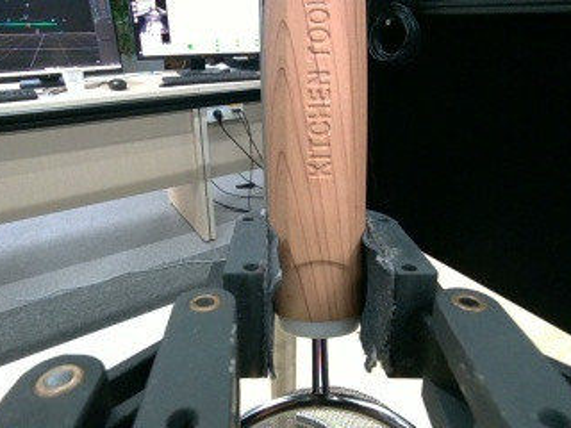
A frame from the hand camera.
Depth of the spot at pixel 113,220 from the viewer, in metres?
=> 2.075
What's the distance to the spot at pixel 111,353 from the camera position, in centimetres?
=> 46.0
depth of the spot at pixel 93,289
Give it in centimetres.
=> 155.7
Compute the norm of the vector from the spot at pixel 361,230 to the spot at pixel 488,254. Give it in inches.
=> 43.4
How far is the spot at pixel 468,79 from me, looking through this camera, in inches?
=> 39.5
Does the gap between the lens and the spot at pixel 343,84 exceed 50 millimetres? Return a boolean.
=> True
